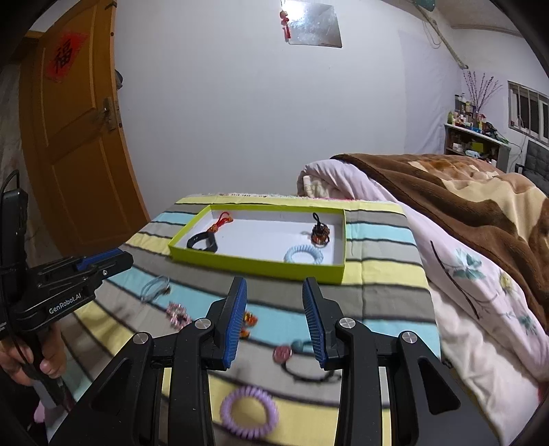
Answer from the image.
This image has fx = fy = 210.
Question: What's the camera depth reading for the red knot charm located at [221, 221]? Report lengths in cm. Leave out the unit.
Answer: 42

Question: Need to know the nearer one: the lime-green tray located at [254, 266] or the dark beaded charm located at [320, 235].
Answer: lime-green tray

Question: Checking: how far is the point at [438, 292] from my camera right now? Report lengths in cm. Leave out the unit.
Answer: 32

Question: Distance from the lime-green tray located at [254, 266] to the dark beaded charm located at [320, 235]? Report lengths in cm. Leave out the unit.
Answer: 12

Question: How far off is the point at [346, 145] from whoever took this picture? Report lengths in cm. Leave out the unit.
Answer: 140

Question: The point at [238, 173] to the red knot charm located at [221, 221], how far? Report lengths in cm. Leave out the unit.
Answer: 101

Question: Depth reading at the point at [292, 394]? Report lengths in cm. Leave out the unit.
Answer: 15

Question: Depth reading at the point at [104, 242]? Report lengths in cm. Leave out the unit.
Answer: 106

